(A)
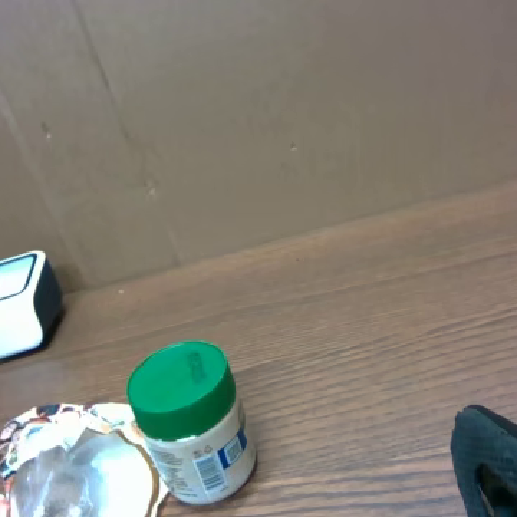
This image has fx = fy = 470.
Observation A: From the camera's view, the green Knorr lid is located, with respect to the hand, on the left.
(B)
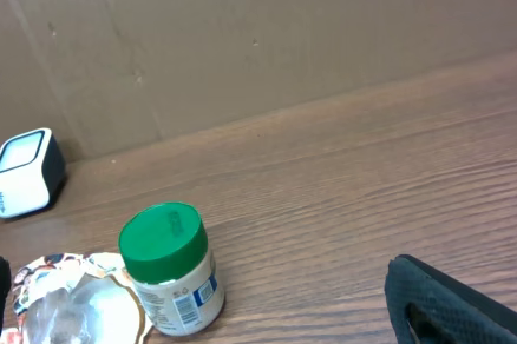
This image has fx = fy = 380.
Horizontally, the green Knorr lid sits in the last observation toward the left.
